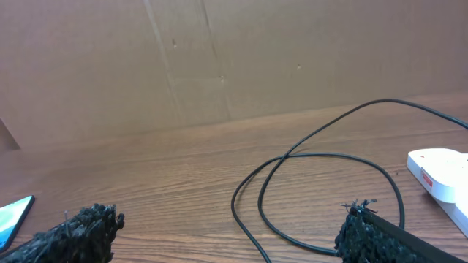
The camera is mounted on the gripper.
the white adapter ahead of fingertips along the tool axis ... 7.0 inches.
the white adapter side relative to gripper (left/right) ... Right.
